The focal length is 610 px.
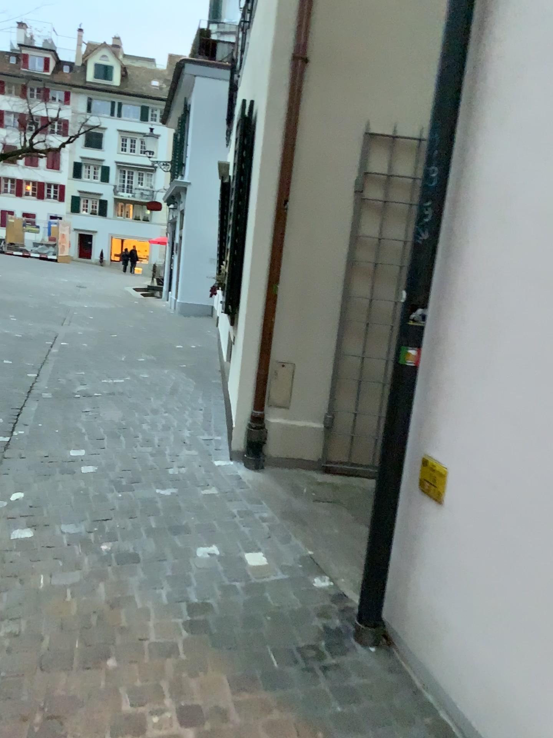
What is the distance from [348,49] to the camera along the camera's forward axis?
11.7 feet

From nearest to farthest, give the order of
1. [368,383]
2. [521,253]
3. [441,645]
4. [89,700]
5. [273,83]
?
[521,253], [89,700], [441,645], [273,83], [368,383]

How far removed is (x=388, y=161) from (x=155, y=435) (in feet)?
7.85

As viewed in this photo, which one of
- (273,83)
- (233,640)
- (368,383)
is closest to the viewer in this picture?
(233,640)

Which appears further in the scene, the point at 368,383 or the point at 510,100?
the point at 368,383

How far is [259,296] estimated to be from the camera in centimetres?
379

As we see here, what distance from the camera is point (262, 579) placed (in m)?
2.54

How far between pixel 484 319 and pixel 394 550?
93 cm

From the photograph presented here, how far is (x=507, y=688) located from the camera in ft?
5.29

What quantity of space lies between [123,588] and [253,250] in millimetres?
2152

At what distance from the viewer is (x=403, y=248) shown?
3.71m

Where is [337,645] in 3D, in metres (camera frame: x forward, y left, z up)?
(2.13, -0.22, -1.00)

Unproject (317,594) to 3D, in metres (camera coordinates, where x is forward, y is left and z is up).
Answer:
(2.46, -0.17, -0.94)

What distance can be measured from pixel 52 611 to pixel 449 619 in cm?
137

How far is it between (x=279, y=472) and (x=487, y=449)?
226 cm

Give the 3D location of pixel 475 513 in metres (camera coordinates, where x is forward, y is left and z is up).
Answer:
(1.78, -0.58, -0.45)

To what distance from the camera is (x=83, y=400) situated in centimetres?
497

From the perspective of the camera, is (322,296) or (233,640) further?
(322,296)

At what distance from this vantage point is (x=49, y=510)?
3023 millimetres

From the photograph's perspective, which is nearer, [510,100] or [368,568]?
[510,100]

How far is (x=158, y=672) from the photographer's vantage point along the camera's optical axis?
1.92 meters

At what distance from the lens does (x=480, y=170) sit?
185 centimetres

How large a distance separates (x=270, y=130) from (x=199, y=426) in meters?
2.19
